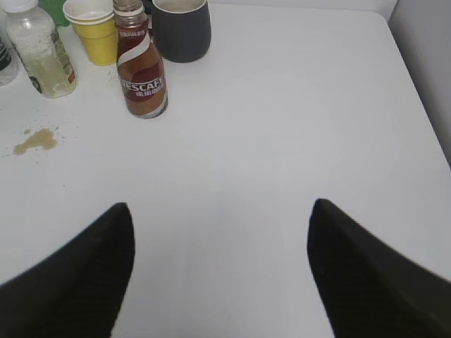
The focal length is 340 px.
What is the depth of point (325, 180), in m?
0.411
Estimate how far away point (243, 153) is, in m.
0.430
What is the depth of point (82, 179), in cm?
40.1
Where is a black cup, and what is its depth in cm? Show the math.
Pixel: (180, 21)
Endpoints: (153, 31), (211, 31)
Size in the image = 211 - 153 = 58 px
Physical size ~ 8.4 cm
Depth = focal length * physical size / size in the image = 340 * 8.4 / 58 = 49.2 cm
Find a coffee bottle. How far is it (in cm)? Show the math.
Pixel: (139, 63)
Endpoints: (117, 61), (158, 54)
Size in the image = sqrt((158 - 117)**2 + (61 - 54)**2) = 42 px
Physical size ~ 4.9 cm
Depth = focal length * physical size / size in the image = 340 * 4.9 / 42 = 39.7 cm
